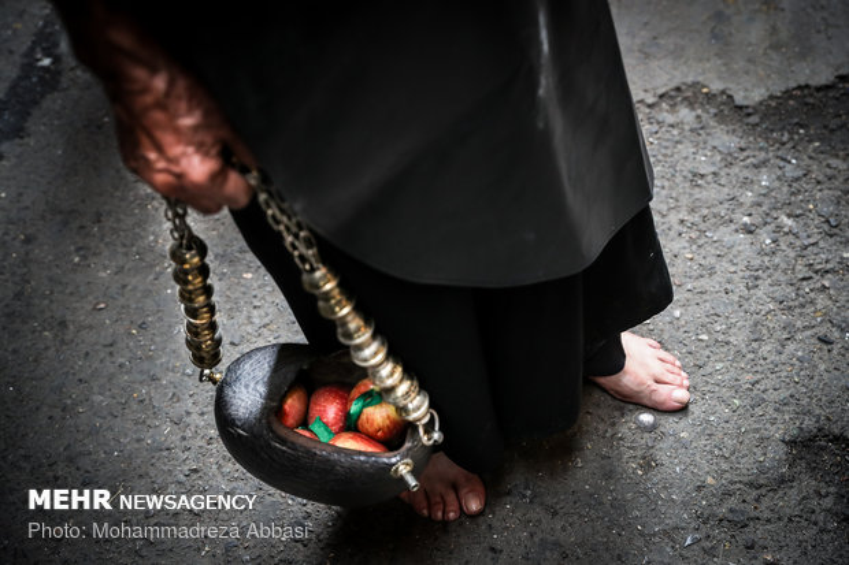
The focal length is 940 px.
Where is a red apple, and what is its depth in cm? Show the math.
Position in the image: (377, 417)
Edge pixels: (353, 387), (396, 441)
Size in the image = √((396 - 353)² + (441 - 387)²) = 69 px
Actual size ≈ 7.4 cm
Depth = focal length · actual size / size in the image = 940 · 7.4 / 69 = 100.8 cm
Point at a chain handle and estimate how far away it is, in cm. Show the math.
Position in the image: (344, 311)
Edge pixels: (232, 155), (437, 442)
Size in the image = √((437 - 232)² + (442 - 155)²) = 353 px
Actual size ≈ 33.3 cm
Depth = focal length · actual size / size in the image = 940 · 33.3 / 353 = 88.7 cm
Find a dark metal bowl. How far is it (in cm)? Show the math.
Position in the image: (292, 448)
Edge pixels: (221, 382), (390, 497)
Size in the image = √((390 - 221)² + (497 - 382)²) = 204 px
Actual size ≈ 21.4 cm
Depth = focal length · actual size / size in the image = 940 · 21.4 / 204 = 98.6 cm
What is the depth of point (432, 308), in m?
0.893
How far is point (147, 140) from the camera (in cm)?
76.2
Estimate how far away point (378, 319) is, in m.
0.906
